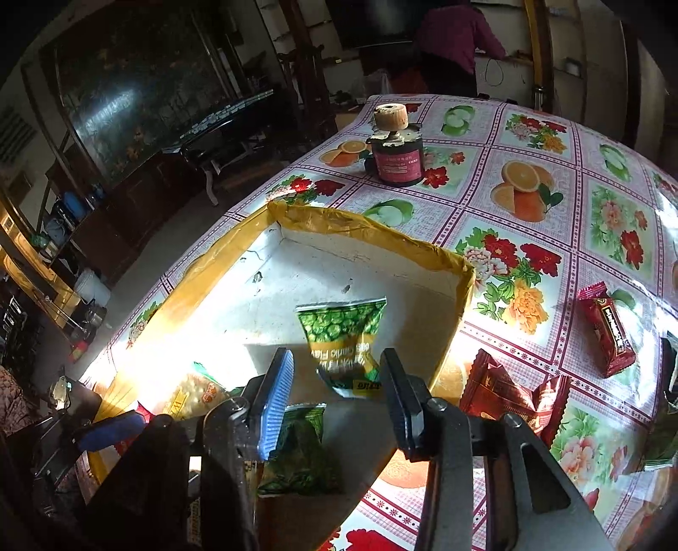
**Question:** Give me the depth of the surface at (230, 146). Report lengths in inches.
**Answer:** 53.2 inches

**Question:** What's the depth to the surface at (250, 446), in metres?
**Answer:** 0.064 metres

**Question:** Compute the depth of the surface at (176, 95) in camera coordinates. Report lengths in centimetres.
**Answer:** 182.1 centimetres

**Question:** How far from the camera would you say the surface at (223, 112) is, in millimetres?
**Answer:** 1372 millimetres

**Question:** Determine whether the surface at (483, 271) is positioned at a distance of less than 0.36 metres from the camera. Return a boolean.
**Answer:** true

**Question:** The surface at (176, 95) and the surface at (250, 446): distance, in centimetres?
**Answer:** 319.5 centimetres

